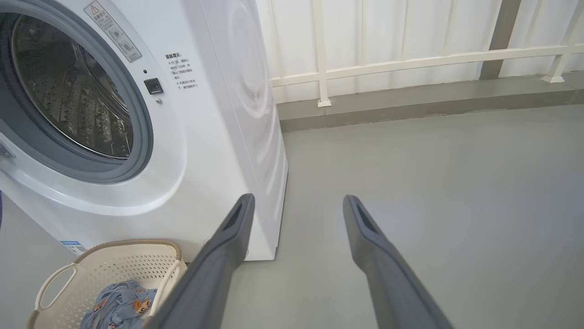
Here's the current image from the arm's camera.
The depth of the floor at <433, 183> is 67 centimetres.
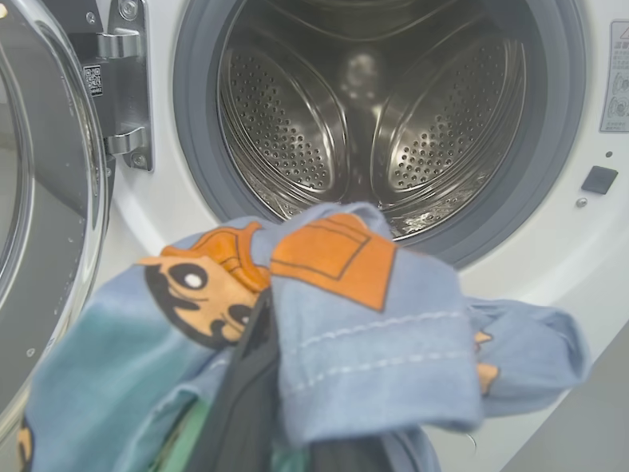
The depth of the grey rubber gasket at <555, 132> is 31 centimetres.
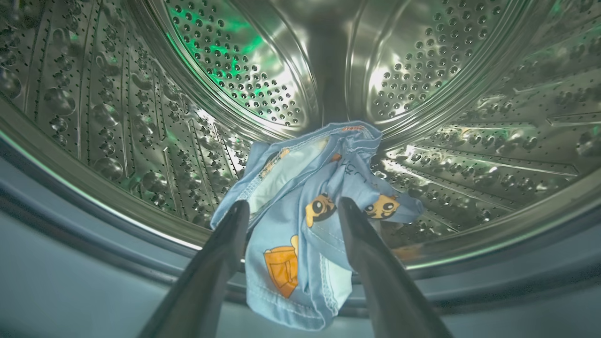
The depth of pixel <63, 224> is 14 centimetres.
